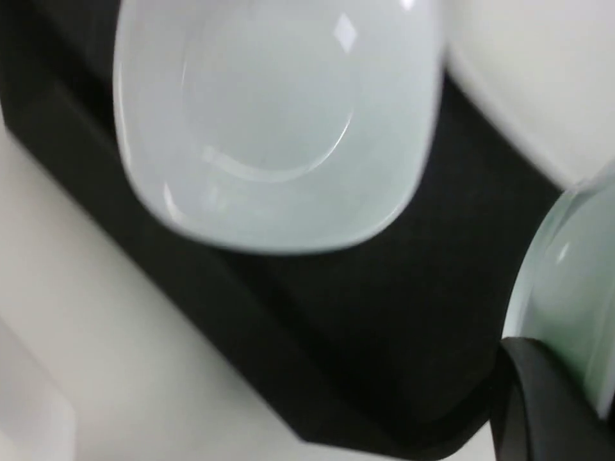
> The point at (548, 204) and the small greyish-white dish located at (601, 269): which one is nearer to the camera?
The small greyish-white dish located at (601, 269) is in front.
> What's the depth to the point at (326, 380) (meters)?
Depth: 0.256 m.
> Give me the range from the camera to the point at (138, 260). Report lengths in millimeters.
Its depth is about 234 mm.
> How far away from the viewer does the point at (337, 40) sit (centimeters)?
Depth: 24.2 cm.
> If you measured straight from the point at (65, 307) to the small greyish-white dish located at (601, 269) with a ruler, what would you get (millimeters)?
Best guess: 219 mm.
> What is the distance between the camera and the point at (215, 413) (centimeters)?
26.8 cm.
